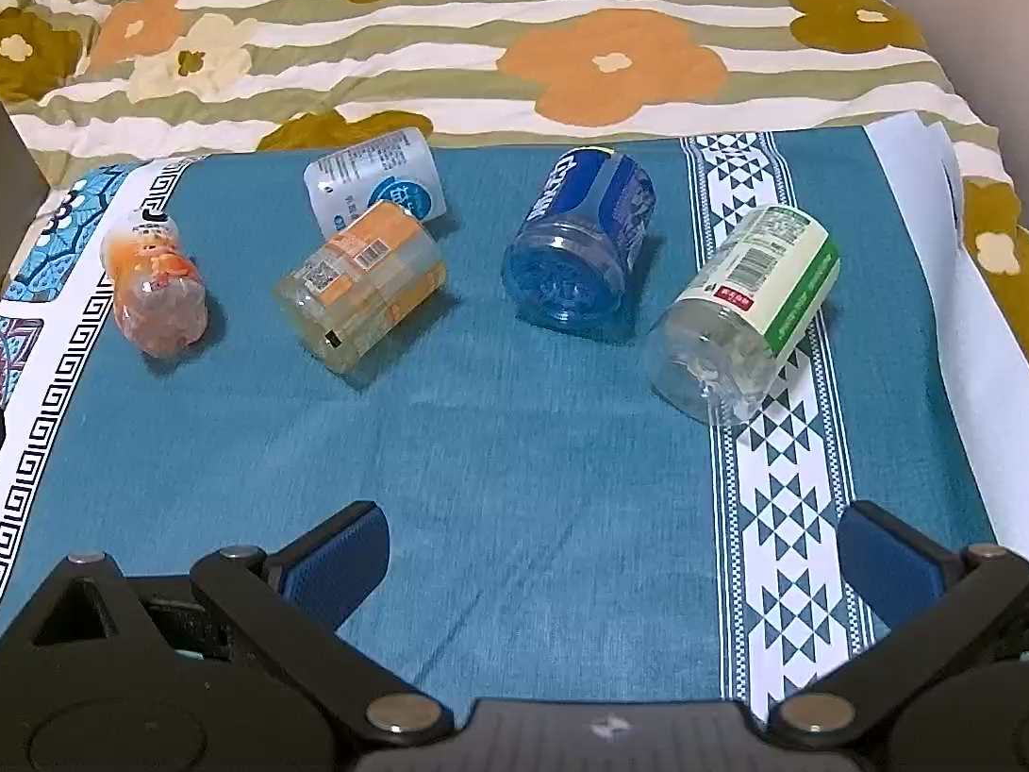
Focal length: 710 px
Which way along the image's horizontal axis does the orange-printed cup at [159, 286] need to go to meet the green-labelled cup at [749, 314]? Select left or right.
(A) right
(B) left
A
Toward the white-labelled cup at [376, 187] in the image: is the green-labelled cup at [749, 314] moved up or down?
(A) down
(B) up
B
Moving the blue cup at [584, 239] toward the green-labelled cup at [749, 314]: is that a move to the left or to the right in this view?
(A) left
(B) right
B
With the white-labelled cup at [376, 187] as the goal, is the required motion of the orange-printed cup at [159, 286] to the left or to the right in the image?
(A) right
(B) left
A
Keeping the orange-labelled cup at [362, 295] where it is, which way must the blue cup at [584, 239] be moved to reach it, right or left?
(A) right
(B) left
B
